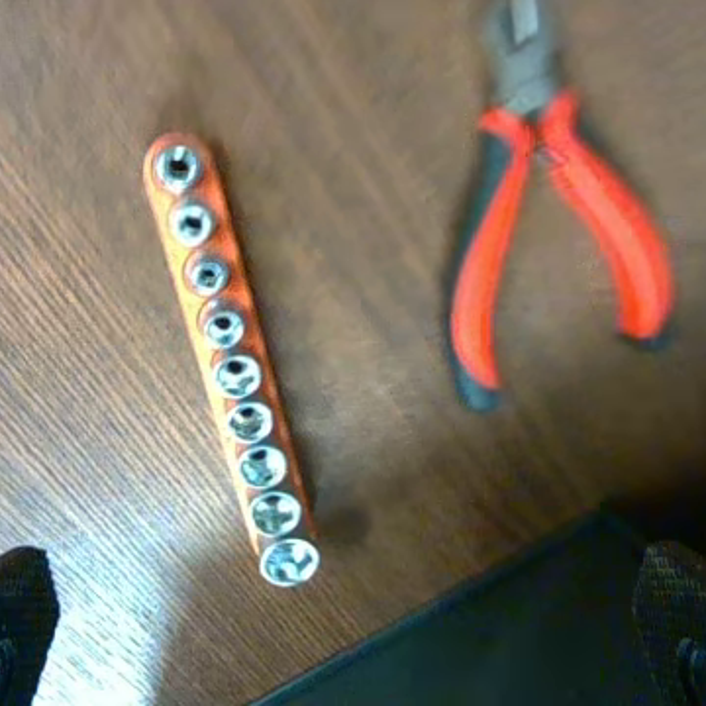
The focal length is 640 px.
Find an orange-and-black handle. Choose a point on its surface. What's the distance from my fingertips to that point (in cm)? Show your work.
Where the fingertips would meet: pixel (344, 579), depth ≈ 9.5 cm
Orange-and-black handle: pixel (503, 126), depth ≈ 16.3 cm
Ahead = object depth − fingertip depth = 16.3 − 9.5 = 6.8 cm
Right of the fingertips ≈ 4.0 cm
Down from the fingertips ≈ -9.2 cm
Distance = √(ahead² + right² + down²) = √(6.8² + 4.0² + (-9.2)²) = 12.1 cm
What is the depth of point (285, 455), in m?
0.173
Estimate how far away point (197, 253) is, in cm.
15.3
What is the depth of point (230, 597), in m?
0.201
